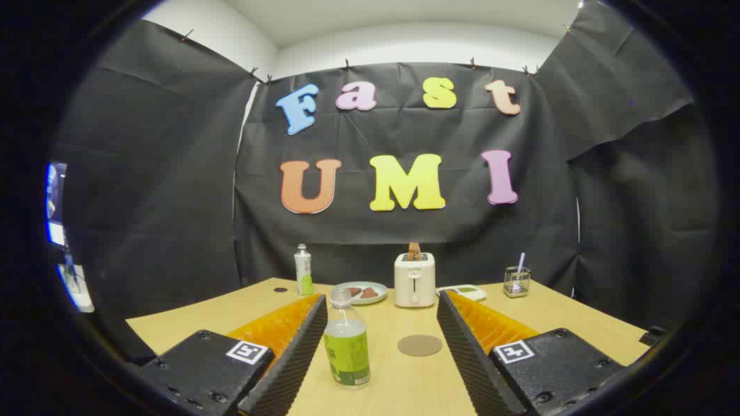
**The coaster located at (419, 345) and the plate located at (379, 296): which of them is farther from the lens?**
the plate

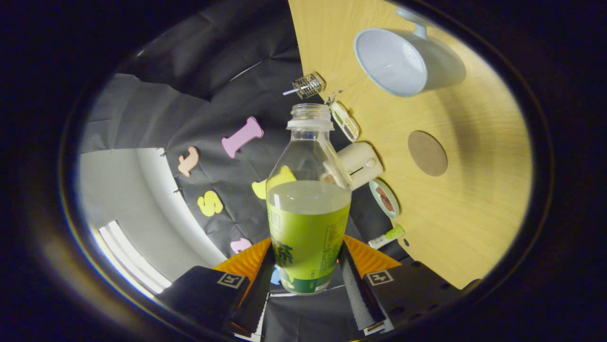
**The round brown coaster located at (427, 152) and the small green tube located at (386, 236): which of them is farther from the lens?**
the small green tube

